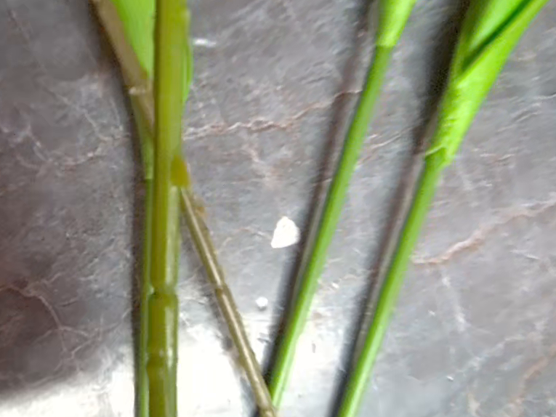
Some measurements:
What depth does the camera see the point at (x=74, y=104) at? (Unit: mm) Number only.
115
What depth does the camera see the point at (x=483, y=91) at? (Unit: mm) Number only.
156
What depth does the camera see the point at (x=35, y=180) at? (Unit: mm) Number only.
112
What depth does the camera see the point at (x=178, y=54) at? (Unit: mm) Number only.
106
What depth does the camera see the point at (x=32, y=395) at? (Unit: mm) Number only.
118
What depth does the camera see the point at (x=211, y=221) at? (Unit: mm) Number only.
136
